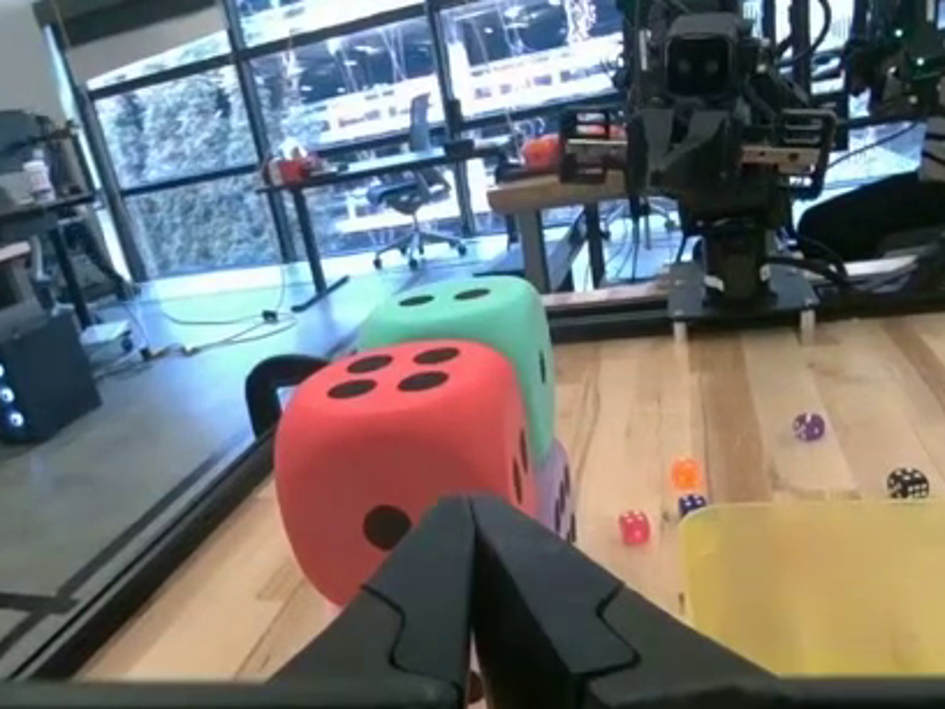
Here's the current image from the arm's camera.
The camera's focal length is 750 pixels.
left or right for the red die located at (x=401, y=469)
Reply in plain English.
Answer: From the hand's current position, the red die located at (x=401, y=469) is to the left.
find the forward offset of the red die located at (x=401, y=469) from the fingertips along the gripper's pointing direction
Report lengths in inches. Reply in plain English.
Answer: Depth-wise, along the approach, the red die located at (x=401, y=469) lies in front of the fingers by 5 inches.
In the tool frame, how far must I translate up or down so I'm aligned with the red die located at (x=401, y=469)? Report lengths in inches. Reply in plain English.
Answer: The TCP, moving up or down in gripper coordinates to center on the red die located at (x=401, y=469), needs to go 2 inches down.
